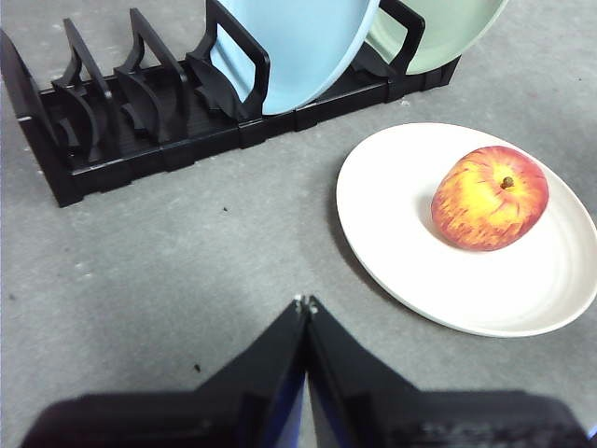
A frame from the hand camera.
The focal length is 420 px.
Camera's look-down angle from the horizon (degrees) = 51
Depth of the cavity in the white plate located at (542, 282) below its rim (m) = 0.022
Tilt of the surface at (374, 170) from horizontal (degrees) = 28
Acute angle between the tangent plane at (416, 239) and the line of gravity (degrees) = 89
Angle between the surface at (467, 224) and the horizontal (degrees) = 88
